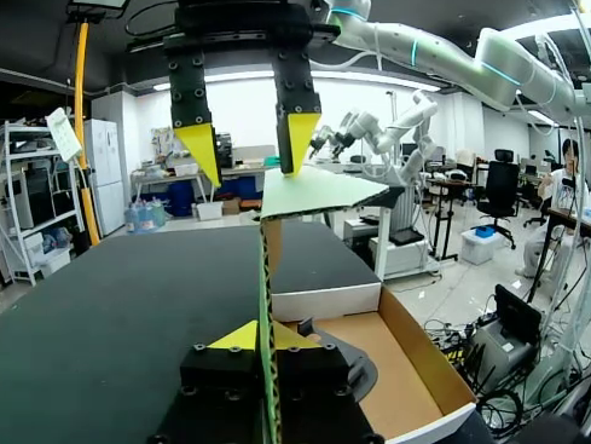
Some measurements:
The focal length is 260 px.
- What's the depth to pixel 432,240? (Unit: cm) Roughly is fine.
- The depth is 230 centimetres.
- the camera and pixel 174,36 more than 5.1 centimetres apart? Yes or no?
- Yes.
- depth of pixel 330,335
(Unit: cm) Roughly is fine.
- Its depth is about 24 centimetres.
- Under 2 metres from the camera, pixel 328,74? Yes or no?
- No.
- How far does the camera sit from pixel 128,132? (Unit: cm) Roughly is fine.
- Somewhere near 377 centimetres.
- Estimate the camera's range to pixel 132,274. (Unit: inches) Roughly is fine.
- Around 16 inches.
